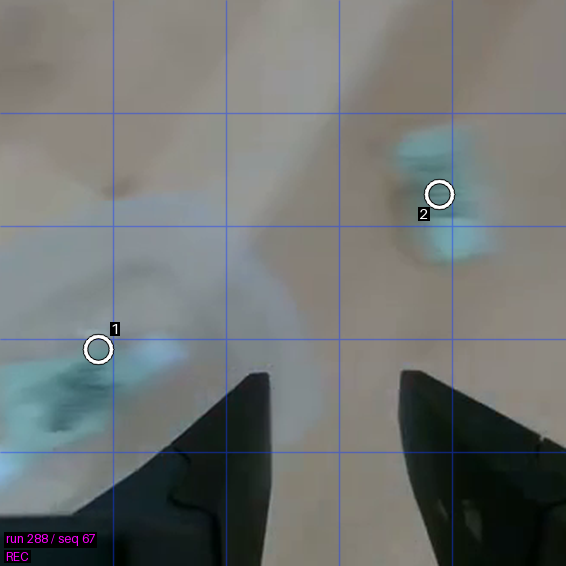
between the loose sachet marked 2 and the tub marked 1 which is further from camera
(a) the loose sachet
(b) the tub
a
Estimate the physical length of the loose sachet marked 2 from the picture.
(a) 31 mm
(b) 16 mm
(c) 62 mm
c
